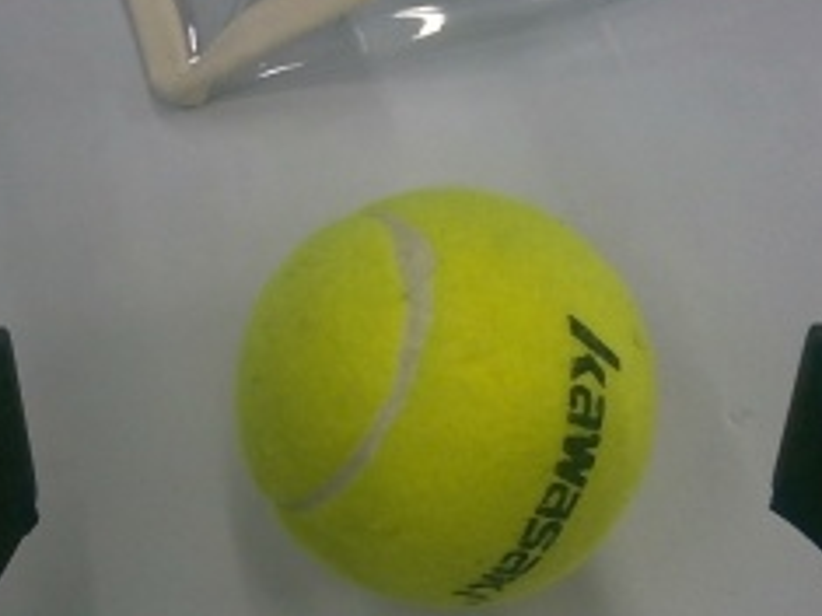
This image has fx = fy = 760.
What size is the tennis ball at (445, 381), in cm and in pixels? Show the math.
Physical size ~ 6.0 cm
Endpoints: (445, 190), (445, 603)
Size in pixels = 603 - 190 = 413 px
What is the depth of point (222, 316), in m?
0.166
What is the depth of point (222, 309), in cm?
16.7
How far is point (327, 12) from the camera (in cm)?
16.1
